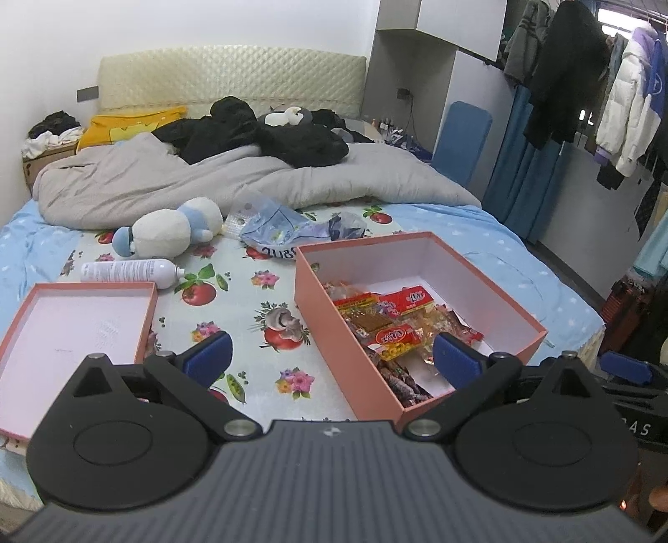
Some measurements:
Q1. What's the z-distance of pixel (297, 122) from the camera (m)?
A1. 1.560 m

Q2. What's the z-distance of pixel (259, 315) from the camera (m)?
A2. 0.552 m

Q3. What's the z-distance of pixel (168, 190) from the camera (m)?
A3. 0.741 m

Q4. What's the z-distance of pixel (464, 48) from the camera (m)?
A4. 1.575 m

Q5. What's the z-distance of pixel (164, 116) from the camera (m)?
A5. 1.499 m

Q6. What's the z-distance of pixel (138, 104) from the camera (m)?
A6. 1.499 m

